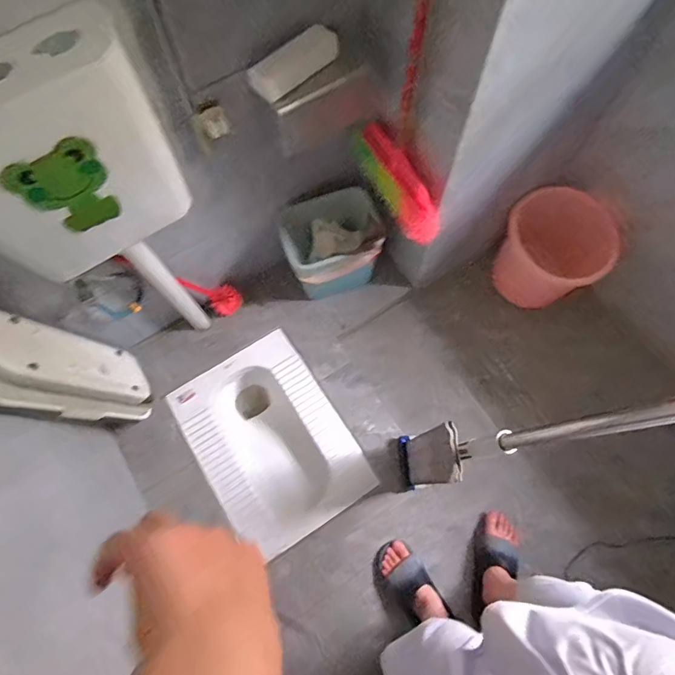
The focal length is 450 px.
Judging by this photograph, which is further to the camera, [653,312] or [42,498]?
[653,312]

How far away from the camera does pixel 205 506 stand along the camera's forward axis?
1.368m

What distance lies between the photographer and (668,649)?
1.251 feet

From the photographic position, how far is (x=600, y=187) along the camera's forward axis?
1.221m

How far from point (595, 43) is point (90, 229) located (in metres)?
1.125

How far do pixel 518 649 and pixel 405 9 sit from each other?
991 millimetres

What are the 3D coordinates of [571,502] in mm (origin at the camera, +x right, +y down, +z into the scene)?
(648, 458, 1261)

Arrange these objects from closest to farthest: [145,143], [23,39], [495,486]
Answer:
[23,39]
[145,143]
[495,486]

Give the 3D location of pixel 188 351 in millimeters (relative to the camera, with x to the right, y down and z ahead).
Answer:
(-467, 43, 1422)

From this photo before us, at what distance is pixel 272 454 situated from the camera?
1.380 m

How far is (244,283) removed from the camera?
1.419 meters

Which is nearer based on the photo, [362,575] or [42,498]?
[42,498]

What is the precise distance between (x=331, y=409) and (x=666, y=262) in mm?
1004

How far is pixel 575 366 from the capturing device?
148.5 centimetres

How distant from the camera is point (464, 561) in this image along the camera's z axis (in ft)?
4.124

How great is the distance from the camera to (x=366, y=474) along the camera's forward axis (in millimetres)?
1277

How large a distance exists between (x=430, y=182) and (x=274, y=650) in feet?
3.043

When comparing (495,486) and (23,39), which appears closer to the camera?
(23,39)

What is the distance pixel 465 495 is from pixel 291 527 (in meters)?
0.500

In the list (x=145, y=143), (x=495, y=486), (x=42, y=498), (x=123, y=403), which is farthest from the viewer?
(x=495, y=486)

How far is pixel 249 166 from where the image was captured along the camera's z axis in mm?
1257

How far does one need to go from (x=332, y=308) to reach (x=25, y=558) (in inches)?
38.13

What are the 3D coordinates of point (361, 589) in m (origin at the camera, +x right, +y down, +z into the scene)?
(0.064, 0.678, 1.222)
